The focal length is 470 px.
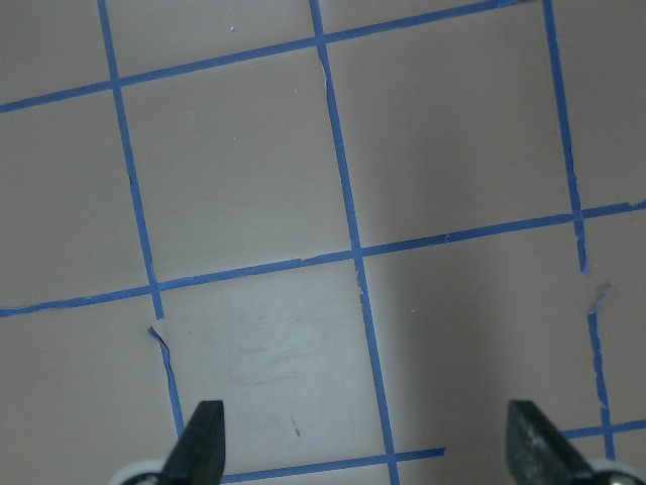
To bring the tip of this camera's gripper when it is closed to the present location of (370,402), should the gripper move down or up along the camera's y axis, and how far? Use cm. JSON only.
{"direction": "down", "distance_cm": 12.3}

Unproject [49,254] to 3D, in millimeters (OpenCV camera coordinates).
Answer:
(-326, 11, 552)

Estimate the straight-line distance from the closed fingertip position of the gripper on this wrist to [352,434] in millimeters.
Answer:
413

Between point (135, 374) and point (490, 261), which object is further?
point (135, 374)

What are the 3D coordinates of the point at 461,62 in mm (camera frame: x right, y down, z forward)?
(146, -196, 504)

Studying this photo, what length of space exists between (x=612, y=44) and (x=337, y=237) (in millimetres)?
354

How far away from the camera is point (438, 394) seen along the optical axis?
20.83 inches

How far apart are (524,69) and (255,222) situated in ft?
1.099

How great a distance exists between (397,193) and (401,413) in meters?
0.250

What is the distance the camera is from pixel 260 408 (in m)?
0.546

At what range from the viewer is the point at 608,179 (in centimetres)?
50.0

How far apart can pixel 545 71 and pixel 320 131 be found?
9.77 inches

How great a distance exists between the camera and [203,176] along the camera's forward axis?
533 mm

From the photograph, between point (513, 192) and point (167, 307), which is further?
point (167, 307)

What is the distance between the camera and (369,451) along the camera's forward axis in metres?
0.540

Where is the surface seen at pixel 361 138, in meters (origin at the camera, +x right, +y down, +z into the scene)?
(0.040, -0.116, 0.517)

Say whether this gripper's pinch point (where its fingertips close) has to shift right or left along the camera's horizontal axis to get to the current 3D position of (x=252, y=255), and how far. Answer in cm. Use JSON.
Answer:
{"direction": "left", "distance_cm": 9.6}

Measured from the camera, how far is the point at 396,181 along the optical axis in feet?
1.696

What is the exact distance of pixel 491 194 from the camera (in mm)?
510

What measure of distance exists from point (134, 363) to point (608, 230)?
554 mm

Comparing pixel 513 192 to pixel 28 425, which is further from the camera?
pixel 28 425

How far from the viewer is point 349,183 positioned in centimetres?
52.1

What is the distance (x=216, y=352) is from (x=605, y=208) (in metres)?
0.460

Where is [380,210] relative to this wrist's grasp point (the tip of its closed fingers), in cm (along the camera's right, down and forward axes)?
(4.8, -9.5, 36.0)

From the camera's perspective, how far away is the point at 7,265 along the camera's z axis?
1.826ft
